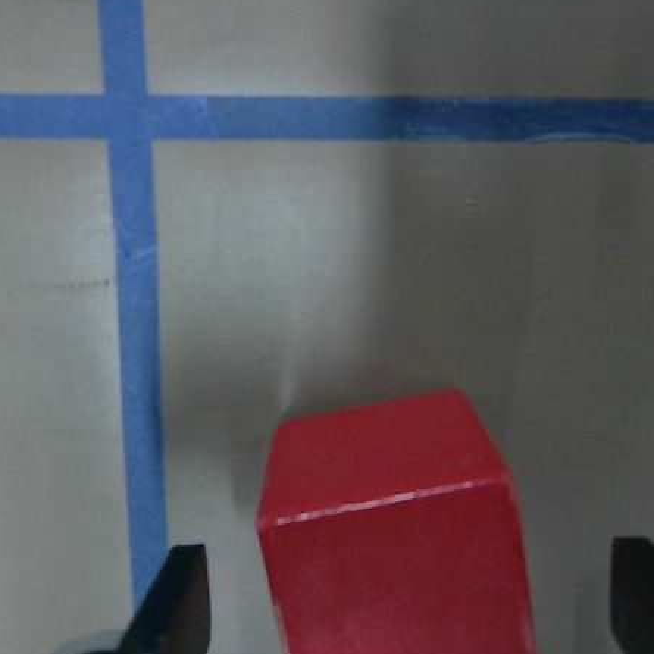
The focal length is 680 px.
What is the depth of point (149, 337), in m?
0.169
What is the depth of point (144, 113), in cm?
15.7
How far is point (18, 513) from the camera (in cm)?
17.7
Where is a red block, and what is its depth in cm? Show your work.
Pixel: (393, 547)
Edges: (264, 557), (518, 523)
Size in pixels = √((518 − 264)² + (557 − 523)²) = 256 px
Actual size ≈ 4.9 cm
Distance = focal length × actual size ÷ size in pixels = 680 × 4.9 ÷ 256 = 13.0 cm
